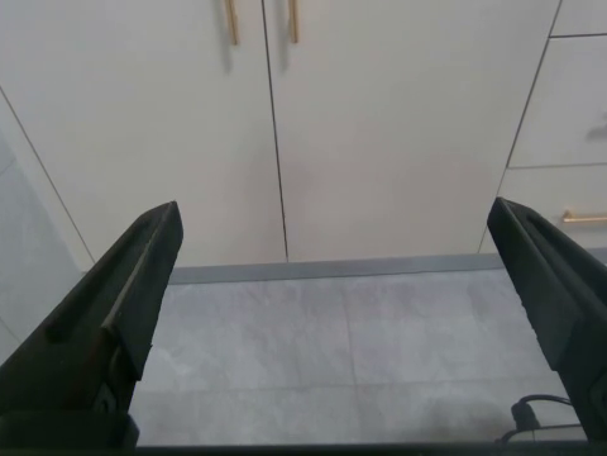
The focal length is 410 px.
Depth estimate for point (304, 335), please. Depth: 88.2 centimeters.
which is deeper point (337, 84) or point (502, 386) It would be point (502, 386).
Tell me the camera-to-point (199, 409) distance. Its depth is about 76.2 centimeters.
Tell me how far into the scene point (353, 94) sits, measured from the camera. It's about 62.9 centimeters away.
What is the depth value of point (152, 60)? 58.0 centimeters or so.
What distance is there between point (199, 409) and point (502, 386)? Just about 58.0 centimeters.
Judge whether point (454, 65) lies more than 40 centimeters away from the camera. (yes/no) yes
